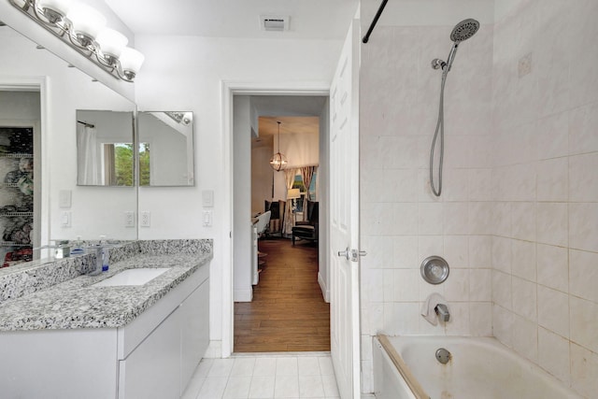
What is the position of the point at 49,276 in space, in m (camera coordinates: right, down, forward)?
(-1.17, 0.36, 1.30)

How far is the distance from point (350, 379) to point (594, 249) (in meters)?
1.20

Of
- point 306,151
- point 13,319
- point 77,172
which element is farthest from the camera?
point 306,151

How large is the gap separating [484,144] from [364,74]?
0.87 meters

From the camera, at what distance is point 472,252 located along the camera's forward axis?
1.75m

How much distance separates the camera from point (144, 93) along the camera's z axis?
2.09 metres

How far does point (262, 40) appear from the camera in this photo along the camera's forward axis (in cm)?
211

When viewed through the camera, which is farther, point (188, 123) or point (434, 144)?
point (188, 123)

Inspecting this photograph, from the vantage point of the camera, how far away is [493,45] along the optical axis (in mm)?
1725

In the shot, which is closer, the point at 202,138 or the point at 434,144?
the point at 434,144

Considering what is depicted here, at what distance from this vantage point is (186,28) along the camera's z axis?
199 centimetres

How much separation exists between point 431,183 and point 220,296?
169cm

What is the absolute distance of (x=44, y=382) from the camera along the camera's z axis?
3.17 ft

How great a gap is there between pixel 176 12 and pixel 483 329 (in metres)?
2.85

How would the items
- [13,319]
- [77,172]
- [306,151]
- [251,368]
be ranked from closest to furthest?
[13,319] < [77,172] < [251,368] < [306,151]

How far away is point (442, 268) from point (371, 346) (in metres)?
0.66

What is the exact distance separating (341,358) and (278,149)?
19.8 feet

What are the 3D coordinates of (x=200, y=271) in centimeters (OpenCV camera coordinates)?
(-67, 49, 188)

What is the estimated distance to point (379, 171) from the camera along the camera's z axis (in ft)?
5.72

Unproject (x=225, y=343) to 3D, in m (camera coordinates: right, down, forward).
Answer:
(-0.56, 1.09, 2.10)

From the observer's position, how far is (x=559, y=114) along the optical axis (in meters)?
1.30

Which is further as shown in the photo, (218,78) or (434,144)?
(218,78)

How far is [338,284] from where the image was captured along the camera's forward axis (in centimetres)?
175
